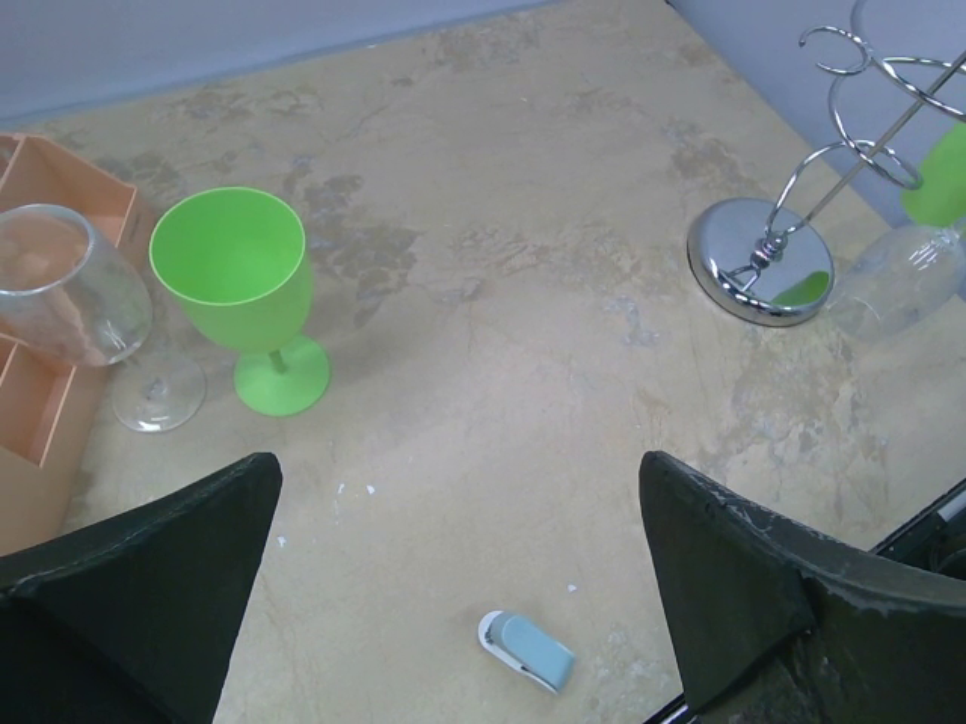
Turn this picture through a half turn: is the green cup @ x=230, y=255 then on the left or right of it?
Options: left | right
right
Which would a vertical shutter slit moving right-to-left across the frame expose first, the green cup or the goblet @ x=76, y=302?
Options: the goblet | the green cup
the green cup
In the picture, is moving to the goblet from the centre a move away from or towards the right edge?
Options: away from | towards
away from
